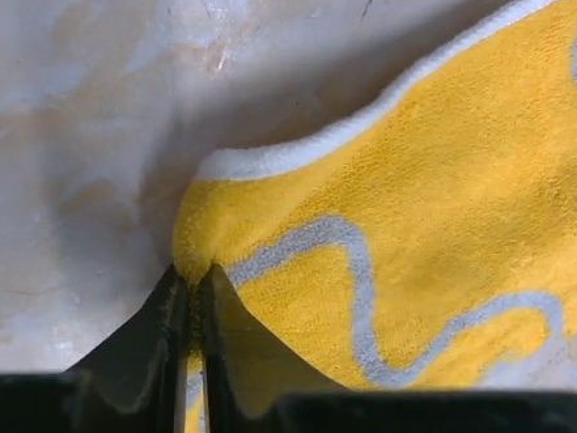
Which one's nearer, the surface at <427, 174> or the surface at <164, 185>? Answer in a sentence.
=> Measured from the camera, the closer of the surface at <427, 174> and the surface at <164, 185> is the surface at <164, 185>.
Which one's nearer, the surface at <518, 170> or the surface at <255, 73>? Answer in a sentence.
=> Measured from the camera, the closer of the surface at <518, 170> and the surface at <255, 73> is the surface at <255, 73>.
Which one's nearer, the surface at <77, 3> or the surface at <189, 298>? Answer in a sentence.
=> Measured from the camera, the closer of the surface at <77, 3> and the surface at <189, 298> is the surface at <77, 3>.
